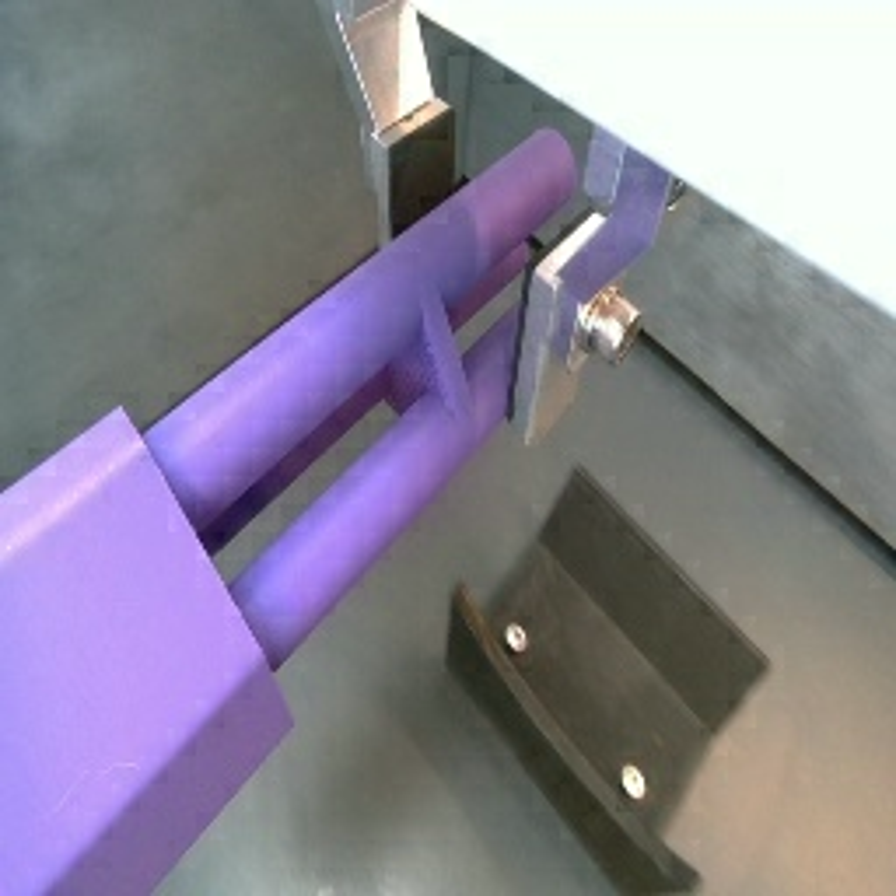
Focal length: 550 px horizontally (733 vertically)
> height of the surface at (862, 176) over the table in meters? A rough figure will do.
0.26m
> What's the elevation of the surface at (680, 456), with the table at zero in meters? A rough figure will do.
0.00m
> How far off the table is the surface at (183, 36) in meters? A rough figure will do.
0.12m
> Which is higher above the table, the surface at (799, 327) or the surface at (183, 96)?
the surface at (183, 96)
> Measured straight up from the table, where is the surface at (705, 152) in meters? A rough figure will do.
0.25m
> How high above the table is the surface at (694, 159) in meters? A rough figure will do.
0.25m
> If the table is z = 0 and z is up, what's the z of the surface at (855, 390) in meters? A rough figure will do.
0.04m
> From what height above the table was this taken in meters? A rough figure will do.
0.29m
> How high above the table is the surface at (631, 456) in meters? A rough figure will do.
0.00m
